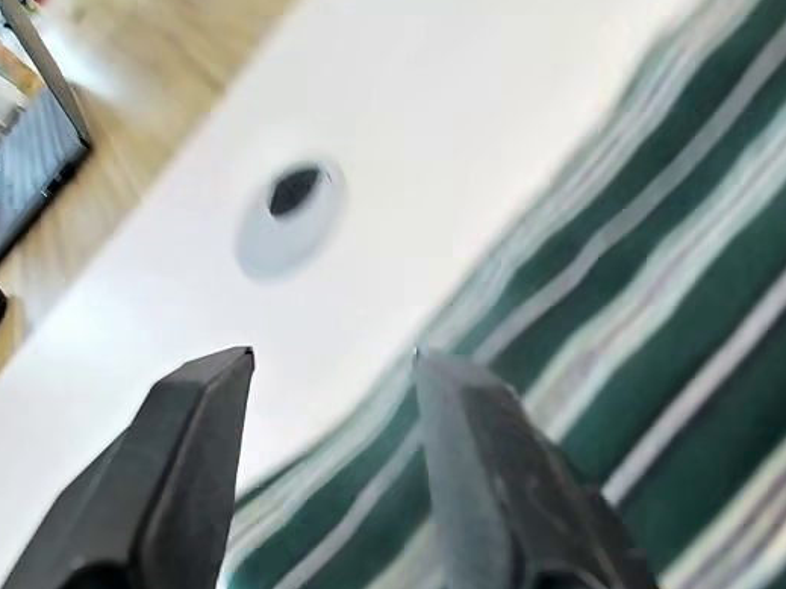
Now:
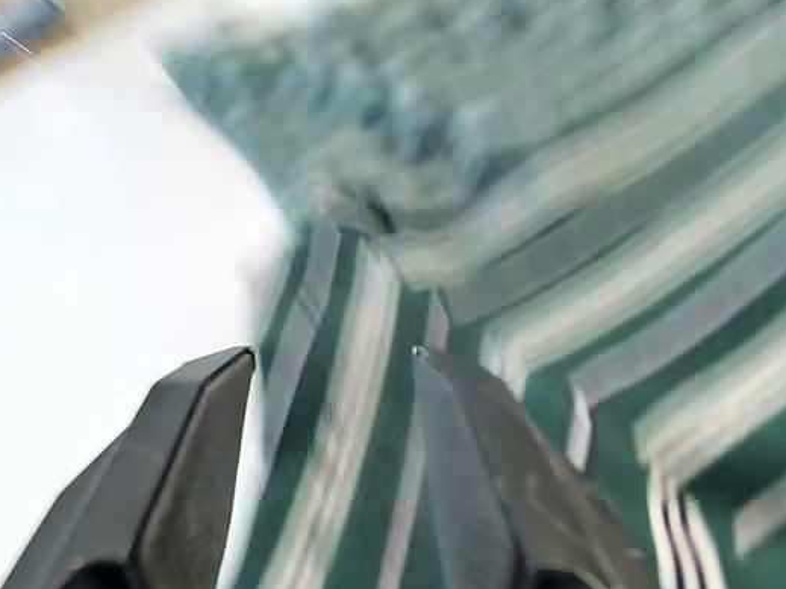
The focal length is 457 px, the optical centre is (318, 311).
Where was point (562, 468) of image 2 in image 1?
on the gripper
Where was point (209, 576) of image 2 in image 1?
on the gripper
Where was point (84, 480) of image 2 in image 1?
on the gripper
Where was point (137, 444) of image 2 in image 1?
on the gripper
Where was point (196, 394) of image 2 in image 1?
on the gripper
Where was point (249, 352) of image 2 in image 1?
on the gripper
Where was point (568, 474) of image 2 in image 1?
on the gripper
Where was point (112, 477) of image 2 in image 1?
on the gripper
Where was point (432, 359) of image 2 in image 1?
on the gripper
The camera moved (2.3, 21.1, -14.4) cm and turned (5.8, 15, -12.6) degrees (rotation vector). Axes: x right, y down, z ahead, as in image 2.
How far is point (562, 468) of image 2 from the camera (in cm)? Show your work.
In image 1: it moves with the camera, so can't triangulate
Estimated depth ≈ 6.2 cm
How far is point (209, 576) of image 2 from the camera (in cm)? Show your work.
In image 1: it moves with the camera, so can't triangulate
Estimated depth ≈ 7.0 cm
